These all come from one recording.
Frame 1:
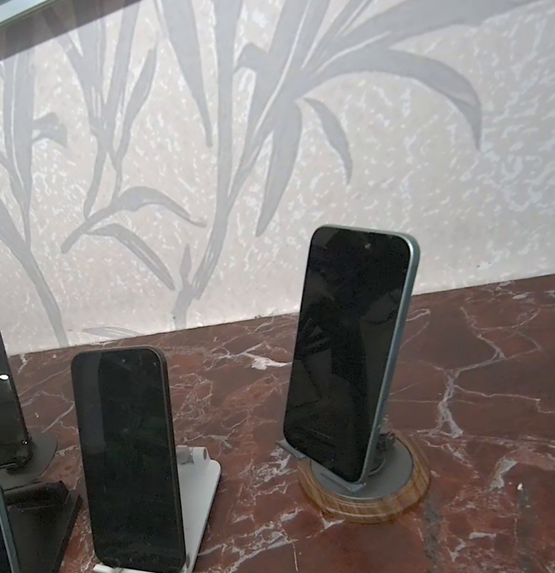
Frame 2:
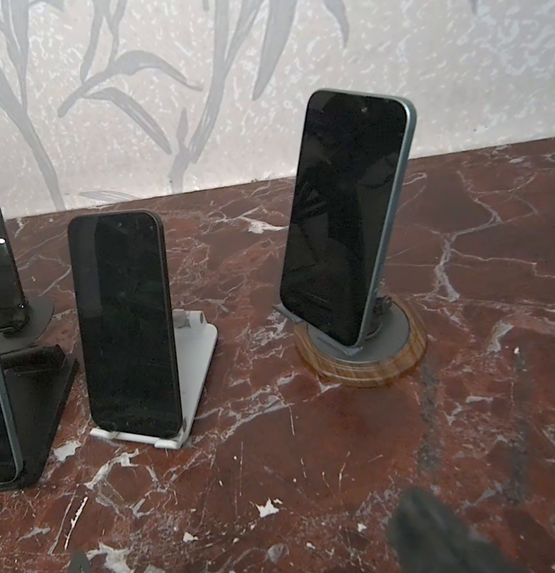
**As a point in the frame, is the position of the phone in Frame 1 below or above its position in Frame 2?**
Below

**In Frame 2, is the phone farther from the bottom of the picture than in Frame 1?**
Yes

